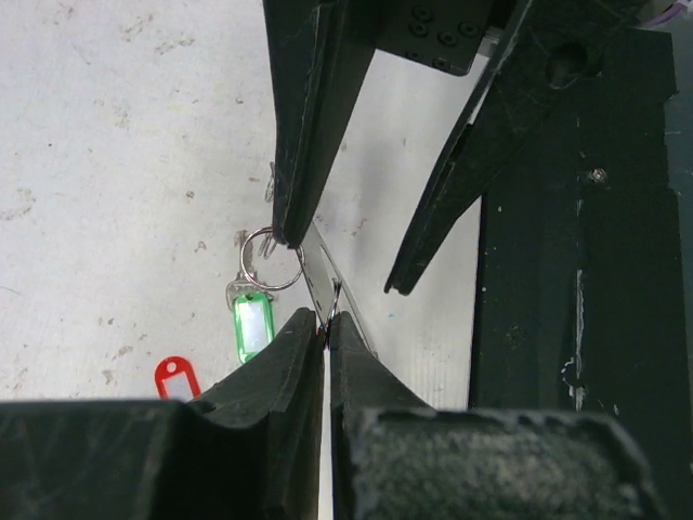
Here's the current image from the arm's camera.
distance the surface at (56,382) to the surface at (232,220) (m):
0.14
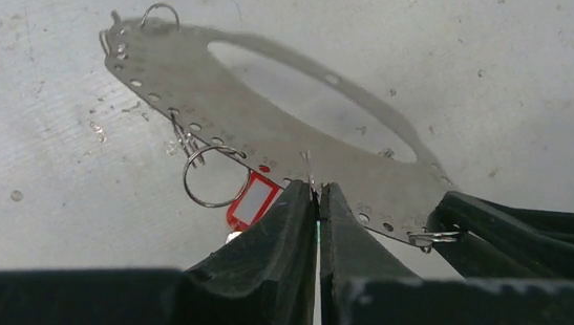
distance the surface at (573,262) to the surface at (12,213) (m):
0.31
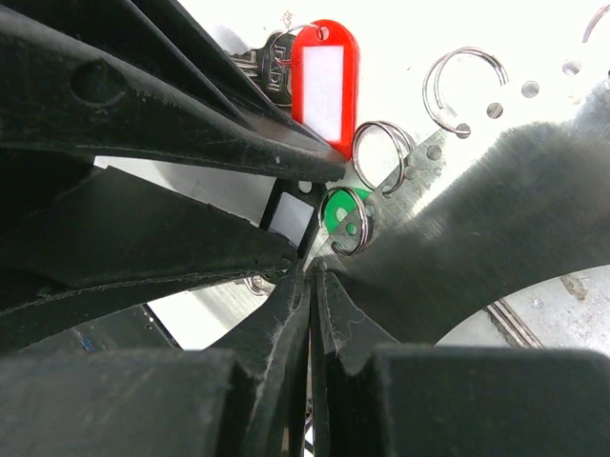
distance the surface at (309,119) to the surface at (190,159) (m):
0.06
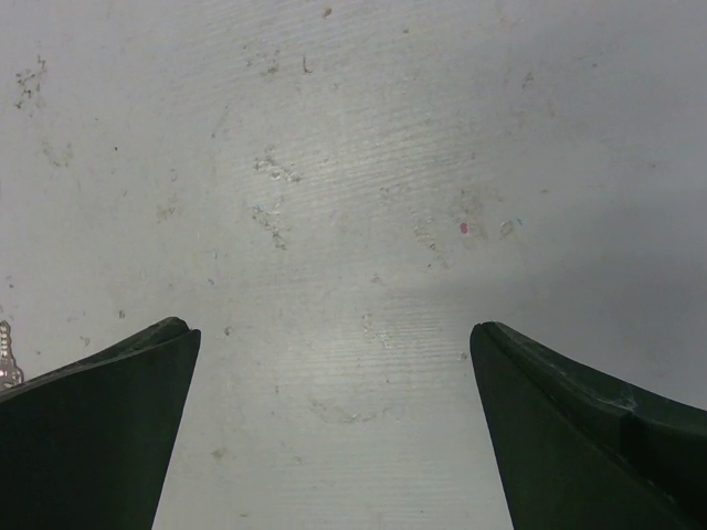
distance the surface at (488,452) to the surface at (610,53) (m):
0.20
